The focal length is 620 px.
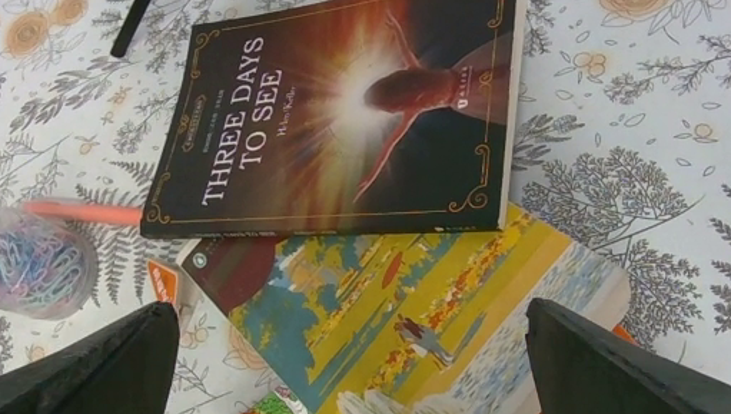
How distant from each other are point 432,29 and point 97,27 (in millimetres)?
266

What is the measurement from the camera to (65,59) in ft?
1.485

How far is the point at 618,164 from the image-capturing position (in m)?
0.319

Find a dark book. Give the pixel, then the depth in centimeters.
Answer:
(356, 102), 32.7 centimeters

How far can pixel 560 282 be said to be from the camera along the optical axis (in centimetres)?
25.1

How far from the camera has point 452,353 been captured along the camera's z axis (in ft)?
0.833

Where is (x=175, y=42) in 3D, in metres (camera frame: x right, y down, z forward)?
(-0.131, -0.113, 0.428)

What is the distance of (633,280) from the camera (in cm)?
29.8

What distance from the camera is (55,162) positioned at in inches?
16.64

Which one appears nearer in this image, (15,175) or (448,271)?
(448,271)

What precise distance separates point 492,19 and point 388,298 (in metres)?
0.149

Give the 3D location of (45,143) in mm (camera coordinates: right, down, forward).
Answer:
(-225, -44, 431)

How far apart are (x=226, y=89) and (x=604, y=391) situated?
315 millimetres

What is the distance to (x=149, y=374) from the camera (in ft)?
0.416

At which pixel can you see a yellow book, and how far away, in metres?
[414, 304], 0.272 metres

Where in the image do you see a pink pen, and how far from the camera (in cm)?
(85, 214), 39.6 cm

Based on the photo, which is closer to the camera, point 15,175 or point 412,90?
point 412,90

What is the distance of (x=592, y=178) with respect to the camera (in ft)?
1.049

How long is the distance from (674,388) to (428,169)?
0.683 ft

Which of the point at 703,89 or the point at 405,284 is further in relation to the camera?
the point at 703,89
